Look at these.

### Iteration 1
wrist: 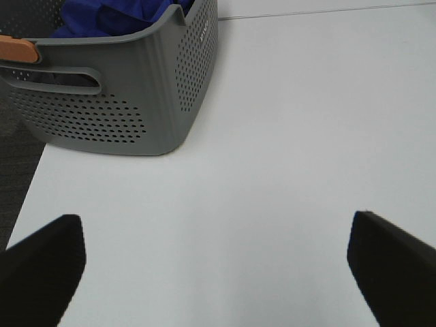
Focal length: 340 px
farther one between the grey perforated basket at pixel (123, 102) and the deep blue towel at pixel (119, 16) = the deep blue towel
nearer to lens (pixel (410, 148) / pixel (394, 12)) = pixel (410, 148)
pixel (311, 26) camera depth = 66cm

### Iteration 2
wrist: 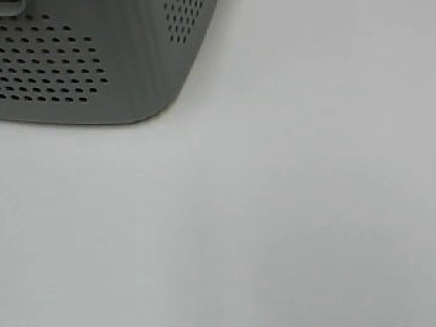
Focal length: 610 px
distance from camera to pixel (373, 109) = 45cm

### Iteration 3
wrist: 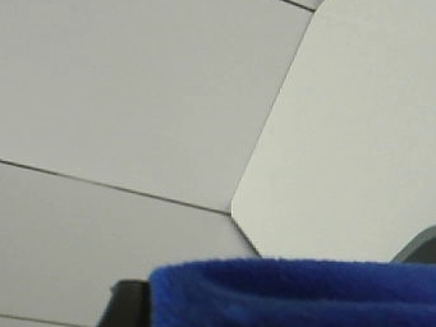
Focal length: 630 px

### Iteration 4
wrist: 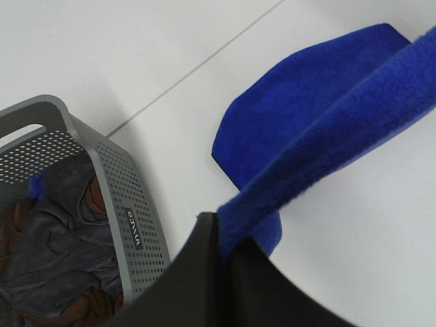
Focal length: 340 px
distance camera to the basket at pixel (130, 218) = 43cm
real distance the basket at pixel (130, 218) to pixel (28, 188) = 25cm
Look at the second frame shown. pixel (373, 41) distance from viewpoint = 50cm
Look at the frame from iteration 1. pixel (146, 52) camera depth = 33cm
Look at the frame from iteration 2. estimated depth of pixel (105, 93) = 43cm
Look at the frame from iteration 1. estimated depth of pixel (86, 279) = 36cm
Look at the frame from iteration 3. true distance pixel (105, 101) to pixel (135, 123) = 7cm
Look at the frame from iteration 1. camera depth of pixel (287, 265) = 36cm
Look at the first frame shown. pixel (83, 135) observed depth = 44cm
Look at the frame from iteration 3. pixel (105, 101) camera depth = 110cm
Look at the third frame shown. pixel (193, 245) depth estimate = 116cm
